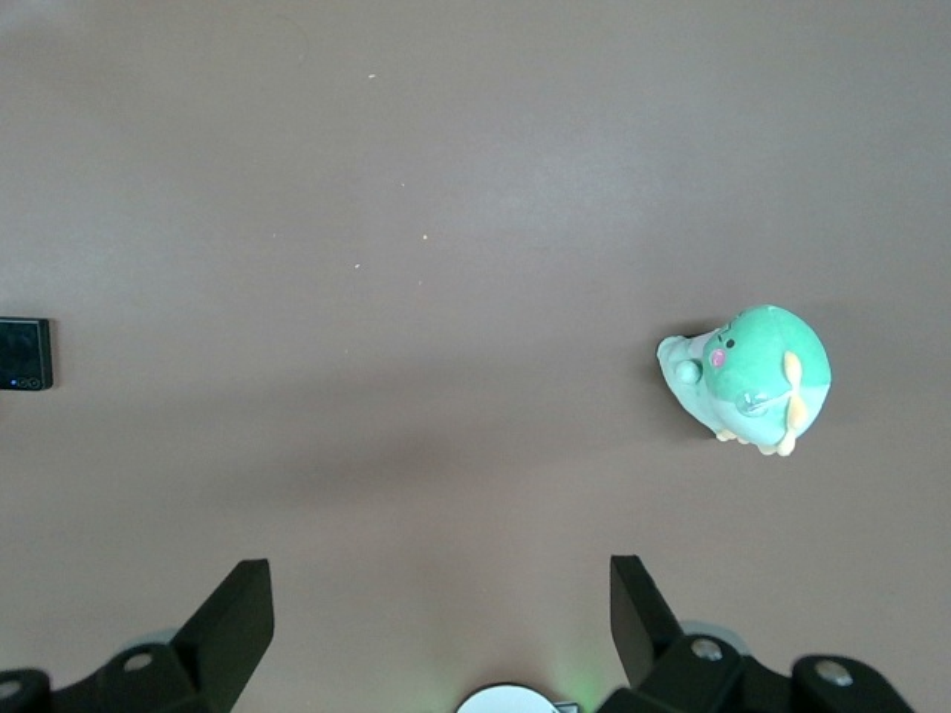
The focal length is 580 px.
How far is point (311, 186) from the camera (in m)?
0.631
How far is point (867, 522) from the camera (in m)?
0.681
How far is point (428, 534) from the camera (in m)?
0.693
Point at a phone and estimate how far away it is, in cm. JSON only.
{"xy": [26, 354], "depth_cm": 64.8}
